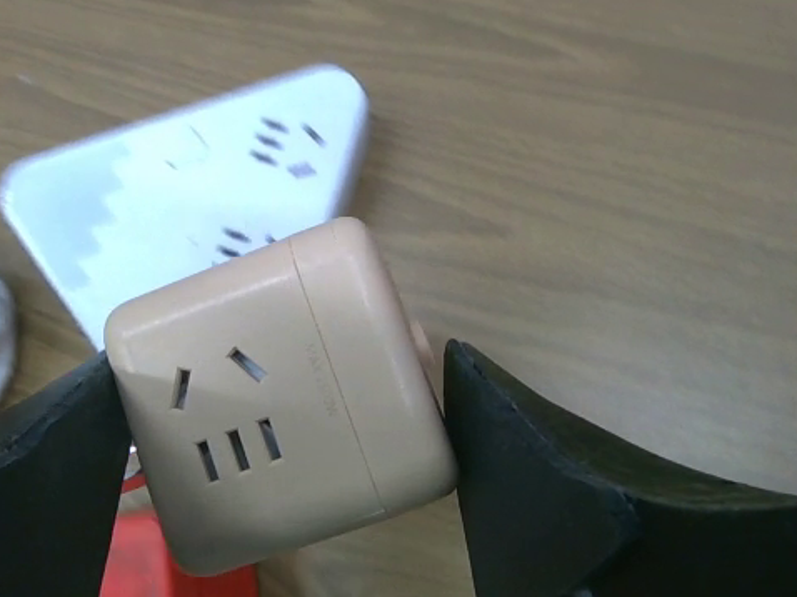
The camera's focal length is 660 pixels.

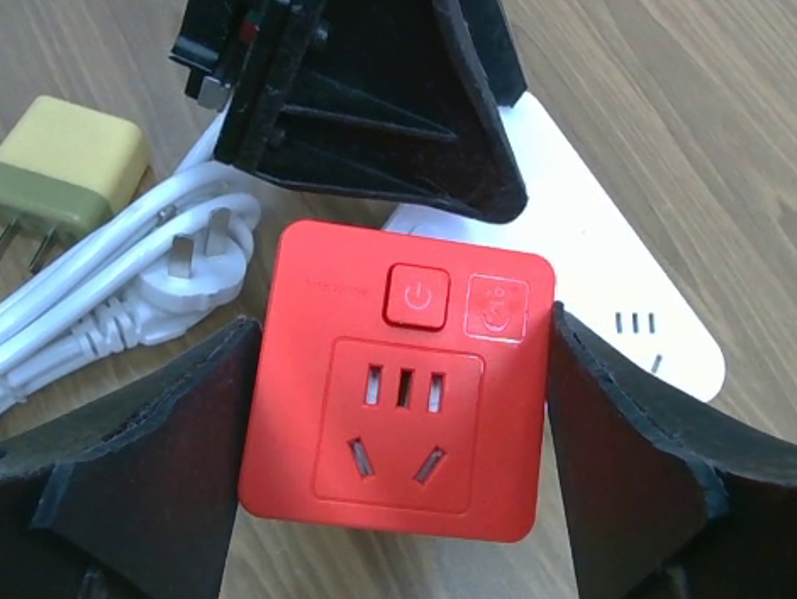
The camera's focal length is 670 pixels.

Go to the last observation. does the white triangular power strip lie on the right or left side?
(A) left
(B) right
B
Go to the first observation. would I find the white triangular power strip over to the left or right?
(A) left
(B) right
A
